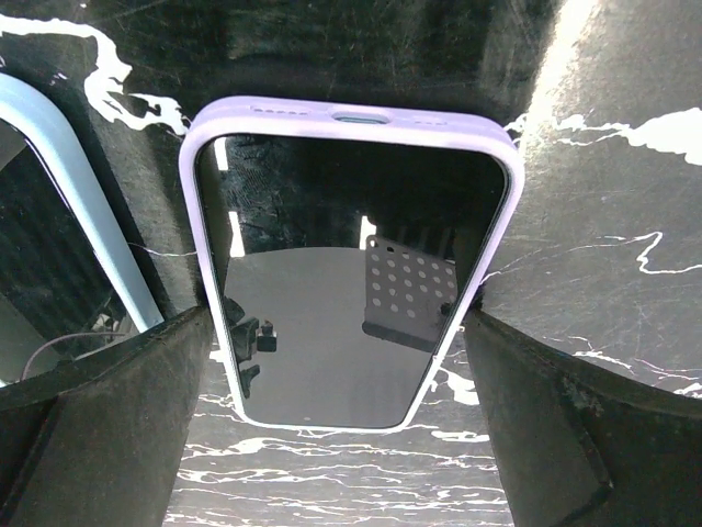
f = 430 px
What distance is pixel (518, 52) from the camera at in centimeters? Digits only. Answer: 8.5
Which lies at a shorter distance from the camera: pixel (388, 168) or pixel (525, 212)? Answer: pixel (388, 168)
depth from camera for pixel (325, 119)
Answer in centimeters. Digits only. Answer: 8.5
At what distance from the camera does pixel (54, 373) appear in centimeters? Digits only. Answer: 8.8
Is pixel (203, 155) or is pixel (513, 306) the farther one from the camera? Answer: pixel (513, 306)
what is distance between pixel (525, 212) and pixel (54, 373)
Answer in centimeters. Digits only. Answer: 11.8
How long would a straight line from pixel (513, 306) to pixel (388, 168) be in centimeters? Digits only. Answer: 7.8
